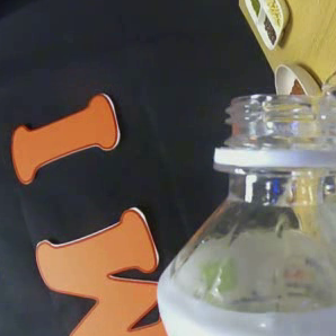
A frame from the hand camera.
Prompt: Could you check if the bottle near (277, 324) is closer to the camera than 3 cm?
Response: no

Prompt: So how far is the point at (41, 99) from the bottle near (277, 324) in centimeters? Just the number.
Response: 94

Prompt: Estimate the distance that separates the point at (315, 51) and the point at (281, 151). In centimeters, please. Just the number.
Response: 42

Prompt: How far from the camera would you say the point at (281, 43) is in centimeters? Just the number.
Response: 53

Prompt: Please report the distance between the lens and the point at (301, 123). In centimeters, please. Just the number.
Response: 8

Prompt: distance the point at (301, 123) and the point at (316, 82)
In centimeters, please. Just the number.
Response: 42

